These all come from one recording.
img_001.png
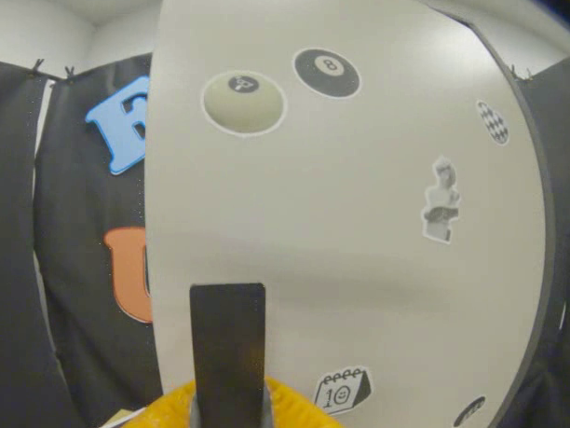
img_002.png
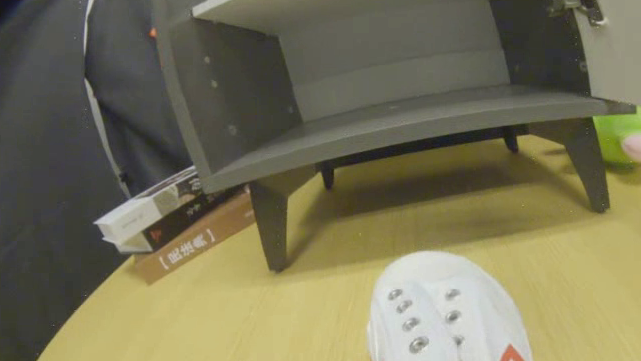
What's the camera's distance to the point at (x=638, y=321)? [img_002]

10.4 cm

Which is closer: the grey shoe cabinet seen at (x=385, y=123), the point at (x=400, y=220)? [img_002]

the grey shoe cabinet seen at (x=385, y=123)

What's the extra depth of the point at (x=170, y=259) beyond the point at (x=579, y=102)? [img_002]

24.2 cm

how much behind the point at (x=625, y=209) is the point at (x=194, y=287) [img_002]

12.3 cm

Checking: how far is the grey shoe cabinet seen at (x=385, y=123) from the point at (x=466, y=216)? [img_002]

15.2 cm

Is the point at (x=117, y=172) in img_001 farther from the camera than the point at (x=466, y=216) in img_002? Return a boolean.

true

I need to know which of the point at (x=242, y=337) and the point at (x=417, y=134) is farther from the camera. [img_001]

the point at (x=417, y=134)

